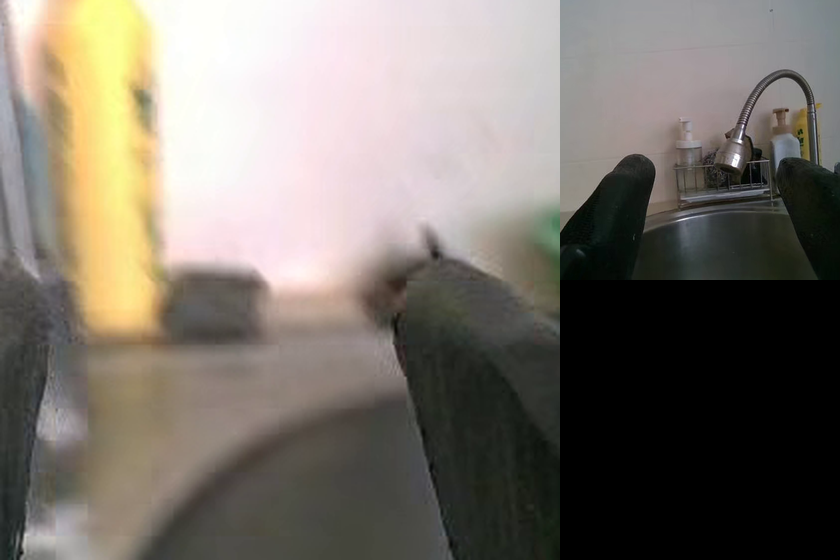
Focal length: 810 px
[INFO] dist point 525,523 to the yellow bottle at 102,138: 13.1 in
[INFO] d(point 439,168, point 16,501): 16.2 in
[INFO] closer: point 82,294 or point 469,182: Point 82,294
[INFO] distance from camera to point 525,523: 2.8 in
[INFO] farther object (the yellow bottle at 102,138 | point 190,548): The yellow bottle at 102,138
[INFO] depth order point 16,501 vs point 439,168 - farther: Point 439,168
